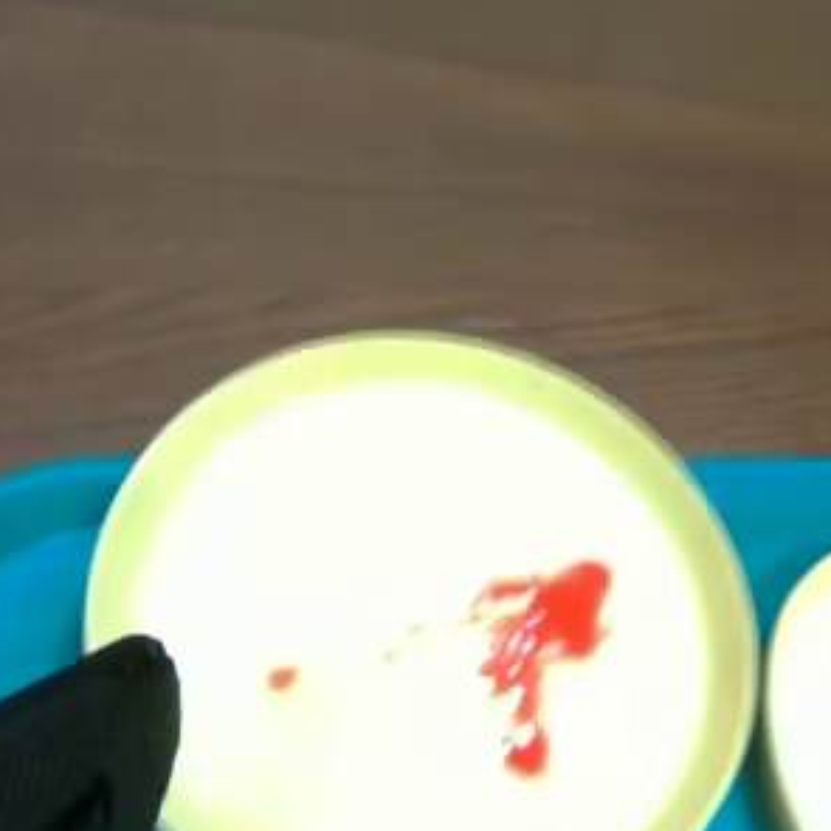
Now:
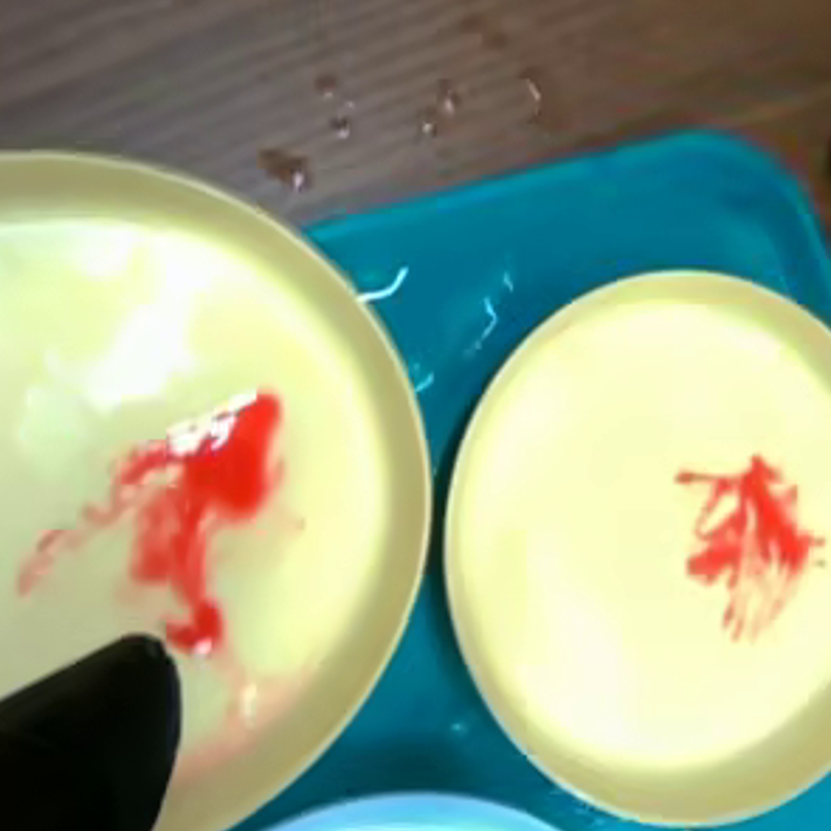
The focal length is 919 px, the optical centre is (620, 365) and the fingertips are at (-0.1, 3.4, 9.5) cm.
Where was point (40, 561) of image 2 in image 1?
[406, 645]
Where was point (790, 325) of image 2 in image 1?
out of view
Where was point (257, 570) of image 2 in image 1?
[583, 708]
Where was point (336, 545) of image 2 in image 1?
[655, 710]
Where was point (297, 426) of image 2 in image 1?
[624, 593]
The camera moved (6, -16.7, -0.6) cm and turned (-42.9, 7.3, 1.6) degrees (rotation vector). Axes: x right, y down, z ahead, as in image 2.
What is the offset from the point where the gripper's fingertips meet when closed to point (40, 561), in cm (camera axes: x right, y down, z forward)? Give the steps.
Same point in image 1: (406, 645)
Lens distortion: small
Corrected for the turn = (406, 645) rotated by (42.9, -7.3, -1.6) degrees = (253, -78)
Disparity in y = -78 - 561 = -639 px
Pixels from centre = -78 - 365 = -443 px
Depth = (focal length * move down - pixels from centre * move ahead) / disparity = (919 * (-16.7) - (-443) * (-0.6)) / (-639) = (-15347.3 - 265.8) / (-639) = -15613.1 / (-639) = 24.4 cm
Right of the camera ≈ -15.6 cm
Down from the camera ≈ 5.3 cm
Offset = (right, down, depth) - fingertips = (-15.6, 5.3, 24.4) - (-0.1, 3.4, 9.5) = (-15.5, 1.9, 14.9) cm
Would closing now pinch that exact spot? no
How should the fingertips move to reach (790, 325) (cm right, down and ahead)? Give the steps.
Same point in image 1: out of view, so can't triangulate
Estimated depth ≈ 35.0 cm
Right of the camera = (x - centre x) * depth / focal length = (790 - 620) * 35.0 / 919 = 6.5 cm
Down from the camera = (y - centre y) * depth / focal length = (325 - 365) * 35.0 / 919 = -1.5 cm
Offset = (right, down, depth) - fingertips = (6.5, -1.5, 35.0) - (-0.1, 3.4, 9.5) = (6.6, -4.9, 25.5) cm
Would closing now pinch that exact spot? no
